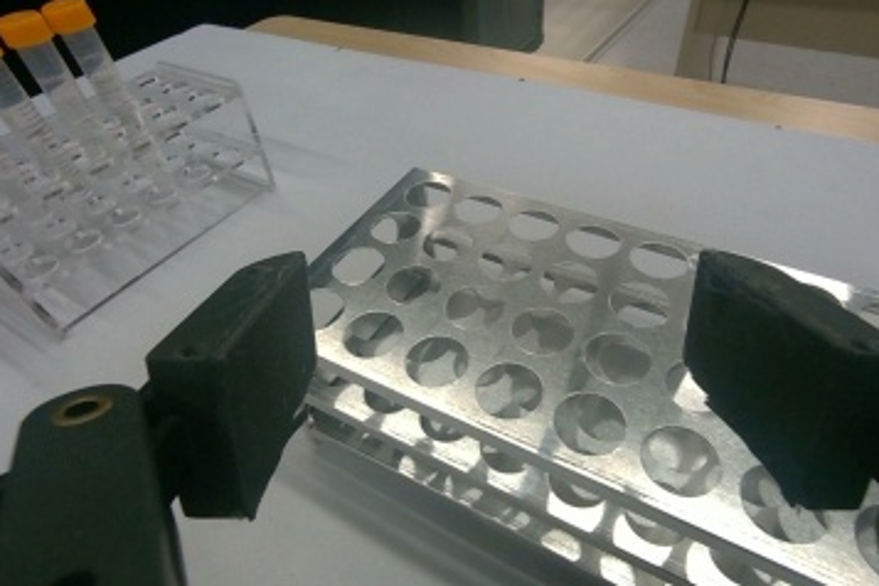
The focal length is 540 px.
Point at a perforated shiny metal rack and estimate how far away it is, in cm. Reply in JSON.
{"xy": [501, 301], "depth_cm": 17.2}
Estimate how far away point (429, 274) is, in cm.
18.4
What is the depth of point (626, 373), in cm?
15.2
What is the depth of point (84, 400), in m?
0.07
